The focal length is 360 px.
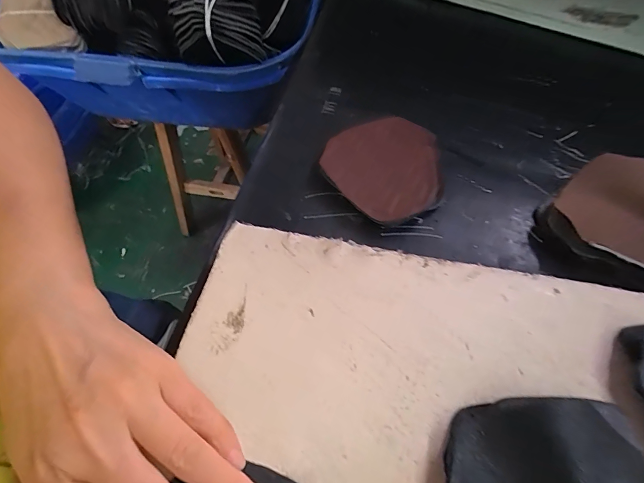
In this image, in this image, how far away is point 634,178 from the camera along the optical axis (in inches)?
10.81

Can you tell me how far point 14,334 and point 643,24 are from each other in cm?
66.5

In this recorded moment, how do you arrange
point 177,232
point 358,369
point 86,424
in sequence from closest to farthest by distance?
point 86,424, point 358,369, point 177,232

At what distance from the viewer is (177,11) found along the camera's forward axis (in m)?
0.419

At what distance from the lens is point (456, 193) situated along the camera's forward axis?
0.308 meters

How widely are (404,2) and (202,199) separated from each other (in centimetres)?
84.9

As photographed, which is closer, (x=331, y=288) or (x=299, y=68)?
(x=331, y=288)

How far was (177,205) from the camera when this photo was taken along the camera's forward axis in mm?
1060

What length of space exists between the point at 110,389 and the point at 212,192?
2.874ft

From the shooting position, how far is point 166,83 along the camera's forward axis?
0.482 m

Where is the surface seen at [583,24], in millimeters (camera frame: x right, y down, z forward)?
(313, -260, 433)

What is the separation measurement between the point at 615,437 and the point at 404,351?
0.333ft

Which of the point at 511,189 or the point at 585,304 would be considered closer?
the point at 585,304

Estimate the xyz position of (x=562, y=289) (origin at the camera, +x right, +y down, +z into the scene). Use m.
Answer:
(0.157, 0.031, 0.236)

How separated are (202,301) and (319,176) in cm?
14.3

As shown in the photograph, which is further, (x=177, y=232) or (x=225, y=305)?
(x=177, y=232)

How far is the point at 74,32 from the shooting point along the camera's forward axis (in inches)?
19.79

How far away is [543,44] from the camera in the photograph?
47.1cm

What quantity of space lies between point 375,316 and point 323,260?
0.051 metres

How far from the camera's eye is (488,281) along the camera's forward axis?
9.43 inches

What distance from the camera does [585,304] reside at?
0.755ft

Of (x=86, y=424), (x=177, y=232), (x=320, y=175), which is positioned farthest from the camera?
(x=177, y=232)

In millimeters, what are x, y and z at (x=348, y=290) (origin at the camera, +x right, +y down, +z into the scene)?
(18, 32, 235)
